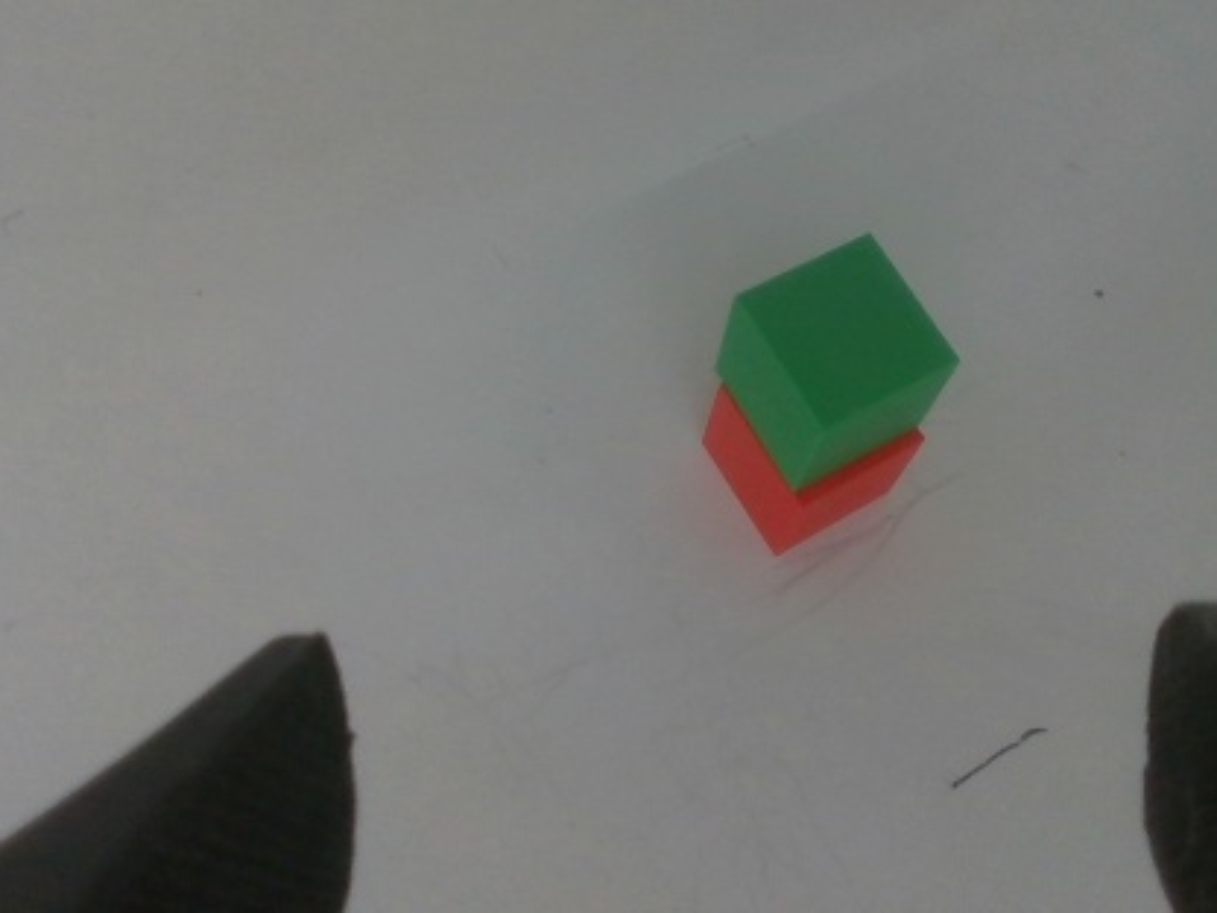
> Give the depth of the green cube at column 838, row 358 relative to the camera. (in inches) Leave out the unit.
14.9
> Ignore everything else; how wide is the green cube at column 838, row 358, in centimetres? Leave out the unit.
6.4
